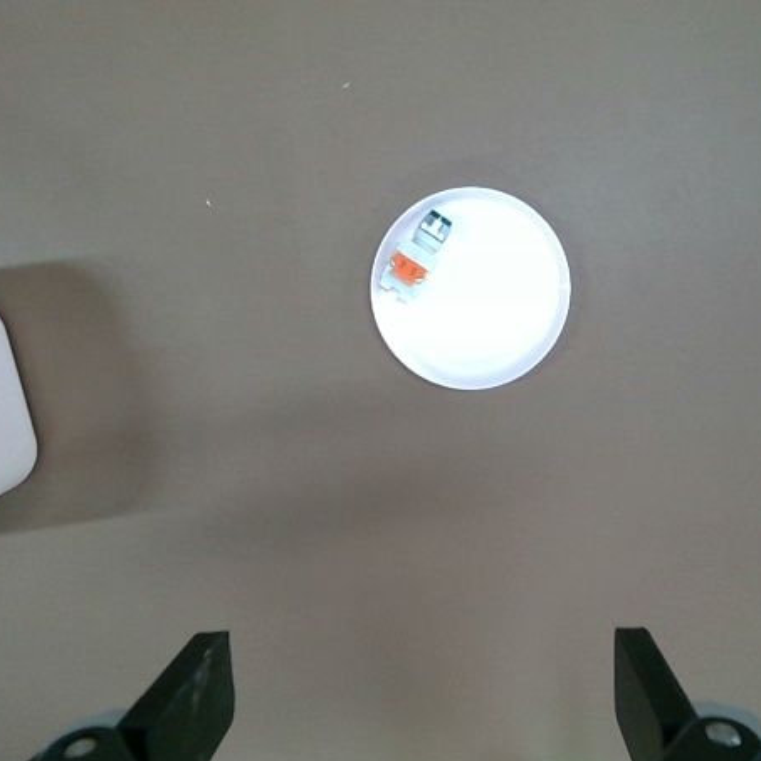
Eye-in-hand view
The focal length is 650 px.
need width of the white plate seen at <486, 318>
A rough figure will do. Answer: 18 cm
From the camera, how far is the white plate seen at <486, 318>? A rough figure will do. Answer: 61 cm
